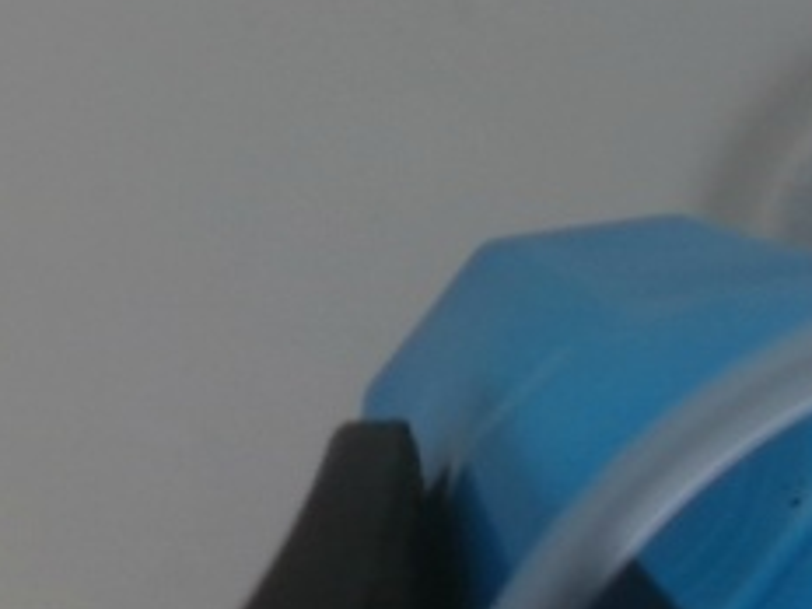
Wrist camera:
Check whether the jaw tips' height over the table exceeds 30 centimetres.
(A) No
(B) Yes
(A)
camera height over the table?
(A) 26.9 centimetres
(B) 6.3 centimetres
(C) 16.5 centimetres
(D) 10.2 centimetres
(A)
